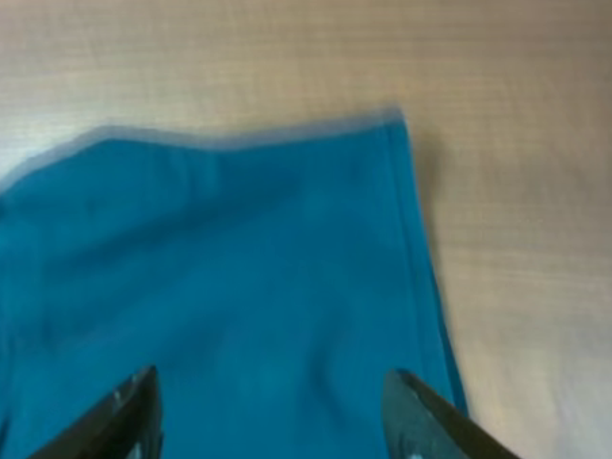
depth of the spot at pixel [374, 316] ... 23.6 centimetres
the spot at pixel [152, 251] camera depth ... 26.3 centimetres
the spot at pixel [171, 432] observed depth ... 23.8 centimetres
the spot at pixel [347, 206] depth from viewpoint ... 25.1 centimetres
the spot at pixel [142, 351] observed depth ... 25.0 centimetres
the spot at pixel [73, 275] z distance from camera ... 26.8 centimetres
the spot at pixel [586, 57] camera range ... 25.1 centimetres
